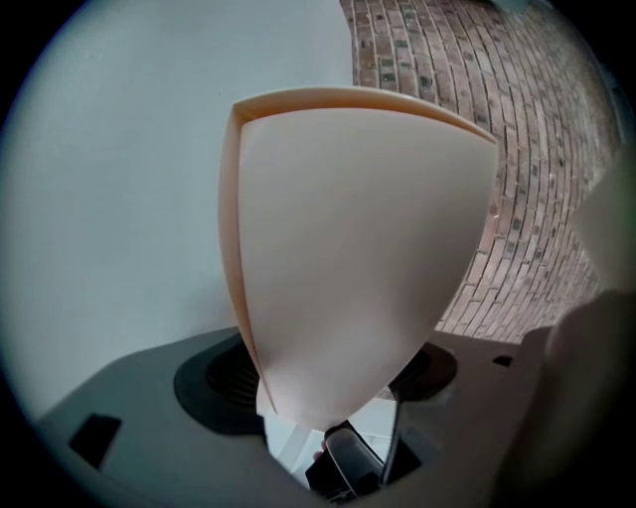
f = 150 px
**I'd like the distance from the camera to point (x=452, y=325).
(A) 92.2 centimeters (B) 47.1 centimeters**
B

